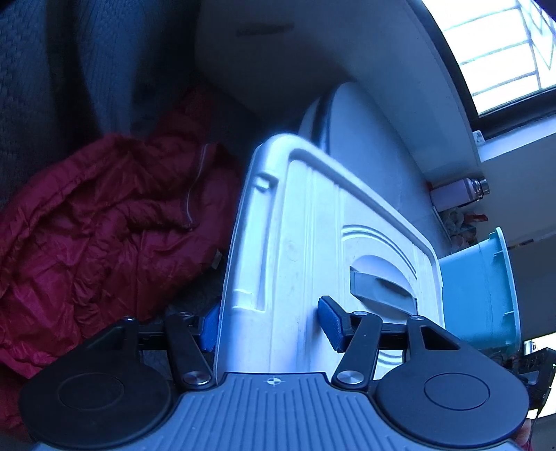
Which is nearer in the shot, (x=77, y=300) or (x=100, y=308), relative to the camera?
(x=77, y=300)

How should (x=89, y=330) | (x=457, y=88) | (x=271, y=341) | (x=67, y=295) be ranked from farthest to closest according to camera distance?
(x=457, y=88), (x=89, y=330), (x=67, y=295), (x=271, y=341)

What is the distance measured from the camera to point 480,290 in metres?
0.340

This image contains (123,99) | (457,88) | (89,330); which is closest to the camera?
(89,330)

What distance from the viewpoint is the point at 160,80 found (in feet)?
1.384

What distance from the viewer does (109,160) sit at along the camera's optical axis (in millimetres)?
280

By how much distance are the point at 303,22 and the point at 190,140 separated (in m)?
0.381

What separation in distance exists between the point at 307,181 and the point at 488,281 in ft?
1.283

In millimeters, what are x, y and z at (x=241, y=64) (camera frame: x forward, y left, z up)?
(543, 82, 443)

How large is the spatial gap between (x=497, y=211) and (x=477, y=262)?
0.833m

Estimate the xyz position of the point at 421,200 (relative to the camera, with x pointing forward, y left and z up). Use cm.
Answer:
(60.0, -38.6, 10.6)

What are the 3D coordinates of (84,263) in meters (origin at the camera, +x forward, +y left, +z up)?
(0.248, 0.223, -0.027)

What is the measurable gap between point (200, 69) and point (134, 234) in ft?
1.603

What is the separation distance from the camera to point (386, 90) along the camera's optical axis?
1.839ft

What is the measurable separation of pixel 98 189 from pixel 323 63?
566 mm

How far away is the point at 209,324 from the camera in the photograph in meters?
0.106

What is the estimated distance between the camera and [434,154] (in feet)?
2.348

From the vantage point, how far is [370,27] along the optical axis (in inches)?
16.52

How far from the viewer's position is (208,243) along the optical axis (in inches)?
16.02

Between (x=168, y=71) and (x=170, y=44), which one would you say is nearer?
(x=170, y=44)

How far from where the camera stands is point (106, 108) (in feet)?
0.825

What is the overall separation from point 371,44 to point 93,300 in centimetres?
73.6

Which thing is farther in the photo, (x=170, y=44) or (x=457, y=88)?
(x=457, y=88)
